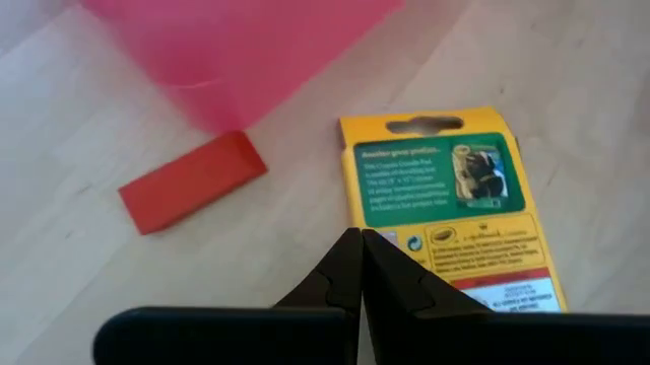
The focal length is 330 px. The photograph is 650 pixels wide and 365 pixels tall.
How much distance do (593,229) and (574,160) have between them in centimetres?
3.2

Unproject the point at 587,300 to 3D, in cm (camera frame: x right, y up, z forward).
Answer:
(10.3, -4.6, 12.9)

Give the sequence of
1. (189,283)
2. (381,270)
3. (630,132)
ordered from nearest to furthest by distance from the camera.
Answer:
(381,270) < (189,283) < (630,132)

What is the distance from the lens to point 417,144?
12.8cm

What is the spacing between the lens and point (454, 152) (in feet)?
0.420

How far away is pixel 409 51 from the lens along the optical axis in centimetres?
15.7

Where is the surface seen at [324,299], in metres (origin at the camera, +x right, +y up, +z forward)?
(-0.001, -0.021, 0.061)

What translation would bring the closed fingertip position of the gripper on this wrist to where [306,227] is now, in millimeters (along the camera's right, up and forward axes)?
(-18, 3, 17)

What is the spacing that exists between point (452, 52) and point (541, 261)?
10.3cm

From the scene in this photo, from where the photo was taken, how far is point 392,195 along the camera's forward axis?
122 millimetres

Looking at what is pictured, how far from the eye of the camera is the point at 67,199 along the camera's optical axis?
4.77 inches

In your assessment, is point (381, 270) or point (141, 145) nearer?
point (381, 270)

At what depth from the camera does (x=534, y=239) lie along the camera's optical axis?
0.401 feet

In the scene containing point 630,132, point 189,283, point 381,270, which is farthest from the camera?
point 630,132

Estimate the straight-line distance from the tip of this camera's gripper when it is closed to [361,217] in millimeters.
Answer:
13

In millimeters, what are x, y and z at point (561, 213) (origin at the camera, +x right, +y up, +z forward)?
(100, -12, 139)

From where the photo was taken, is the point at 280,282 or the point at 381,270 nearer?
the point at 381,270

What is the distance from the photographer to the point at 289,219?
12.7cm

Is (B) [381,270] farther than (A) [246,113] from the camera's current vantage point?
No

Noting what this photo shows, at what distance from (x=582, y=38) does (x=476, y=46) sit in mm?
61

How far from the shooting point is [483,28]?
16.6 cm

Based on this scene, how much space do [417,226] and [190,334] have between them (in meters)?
0.097

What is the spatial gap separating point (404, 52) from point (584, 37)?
100 mm

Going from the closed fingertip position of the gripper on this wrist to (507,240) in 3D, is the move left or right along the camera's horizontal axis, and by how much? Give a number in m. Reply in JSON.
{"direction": "right", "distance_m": 0.056}

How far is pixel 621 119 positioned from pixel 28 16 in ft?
0.906

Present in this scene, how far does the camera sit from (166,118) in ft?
0.442

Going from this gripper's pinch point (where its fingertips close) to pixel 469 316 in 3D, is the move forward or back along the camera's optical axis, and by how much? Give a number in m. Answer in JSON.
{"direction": "back", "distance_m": 0.070}
